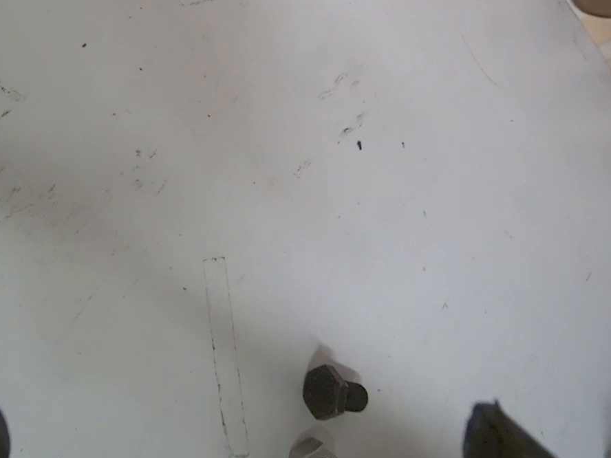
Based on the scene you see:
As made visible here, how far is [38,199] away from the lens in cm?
17.7

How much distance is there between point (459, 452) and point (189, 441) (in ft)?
0.619

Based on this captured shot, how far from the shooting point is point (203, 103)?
22.3 centimetres

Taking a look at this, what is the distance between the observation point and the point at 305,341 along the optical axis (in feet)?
0.841

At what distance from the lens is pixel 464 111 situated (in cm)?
34.9

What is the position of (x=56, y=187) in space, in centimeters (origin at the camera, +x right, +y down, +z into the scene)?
(-10.6, -1.6, 18.1)

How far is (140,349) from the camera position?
20.3cm

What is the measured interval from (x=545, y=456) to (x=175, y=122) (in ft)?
0.598

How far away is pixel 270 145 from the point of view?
24.6 cm

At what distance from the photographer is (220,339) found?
0.226 meters

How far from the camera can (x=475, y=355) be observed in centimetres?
34.1

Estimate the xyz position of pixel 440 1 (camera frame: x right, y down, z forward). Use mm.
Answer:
(98, -159, 341)

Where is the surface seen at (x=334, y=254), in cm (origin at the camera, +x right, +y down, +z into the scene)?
(1.5, 1.2, 27.0)

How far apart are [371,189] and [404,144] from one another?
0.142 ft

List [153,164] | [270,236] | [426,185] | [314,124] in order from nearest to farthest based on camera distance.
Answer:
[153,164]
[270,236]
[314,124]
[426,185]

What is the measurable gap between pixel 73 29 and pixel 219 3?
7.9 centimetres

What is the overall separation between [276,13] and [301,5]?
0.064 feet

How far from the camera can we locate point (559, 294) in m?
0.408

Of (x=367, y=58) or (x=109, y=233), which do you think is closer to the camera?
(x=109, y=233)

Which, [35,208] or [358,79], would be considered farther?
[358,79]

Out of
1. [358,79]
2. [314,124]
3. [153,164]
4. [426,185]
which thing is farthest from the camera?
[426,185]

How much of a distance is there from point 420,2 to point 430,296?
0.191 metres

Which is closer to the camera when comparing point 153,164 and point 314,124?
point 153,164
